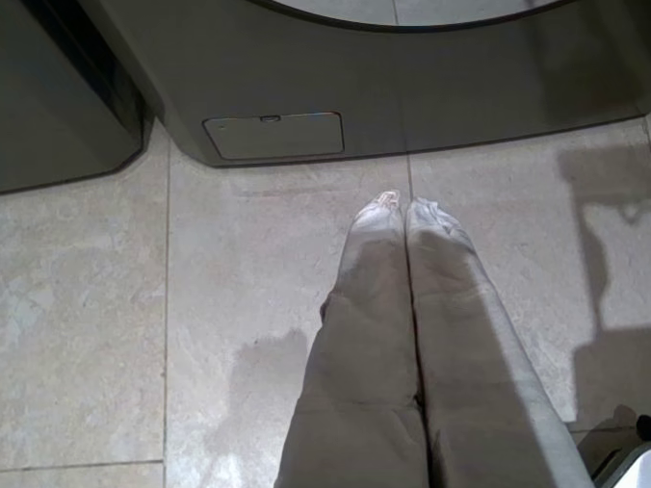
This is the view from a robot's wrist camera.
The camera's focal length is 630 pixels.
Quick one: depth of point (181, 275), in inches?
I'd estimate 33.2in.
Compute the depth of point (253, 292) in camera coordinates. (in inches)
Maybe 32.7in.
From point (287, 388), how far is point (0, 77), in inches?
That's roughly 18.4in.
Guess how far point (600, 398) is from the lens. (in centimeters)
Roughly 75.4cm.
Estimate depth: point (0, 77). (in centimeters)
About 63.9cm.
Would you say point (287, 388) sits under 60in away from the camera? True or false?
True
